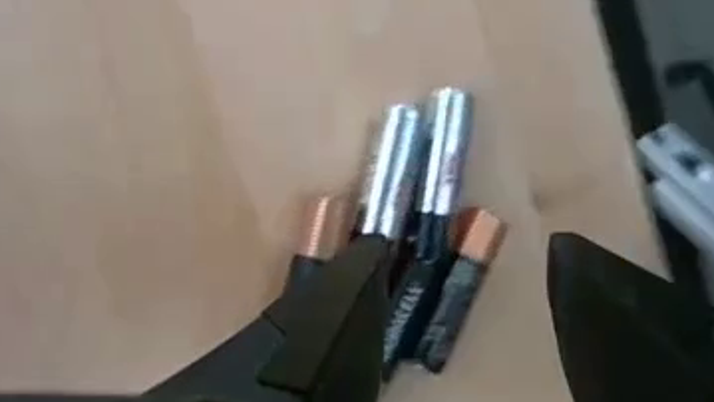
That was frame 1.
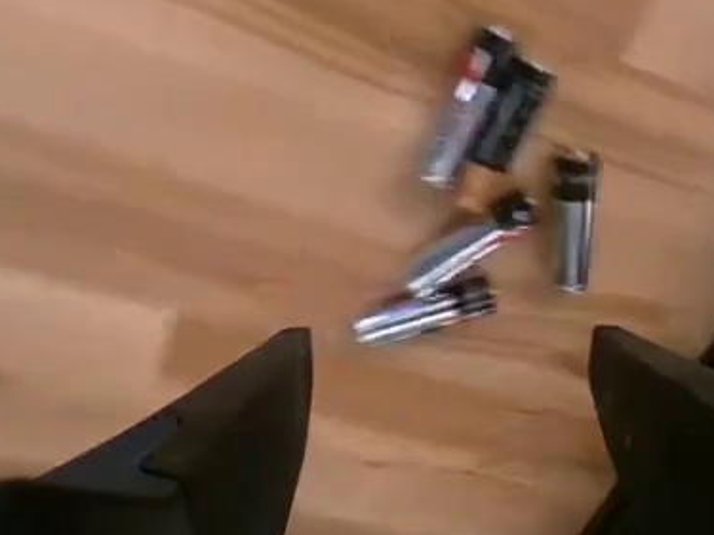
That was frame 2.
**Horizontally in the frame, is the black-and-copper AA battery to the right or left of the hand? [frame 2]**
right

